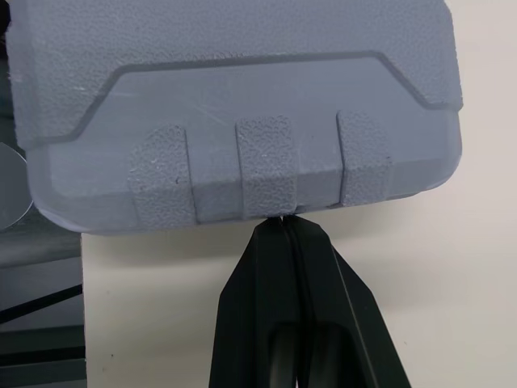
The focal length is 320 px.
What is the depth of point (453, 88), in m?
0.082
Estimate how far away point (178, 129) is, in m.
0.073
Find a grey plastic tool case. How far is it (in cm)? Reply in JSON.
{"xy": [167, 113], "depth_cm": 7.3}
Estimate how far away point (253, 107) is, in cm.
7.5
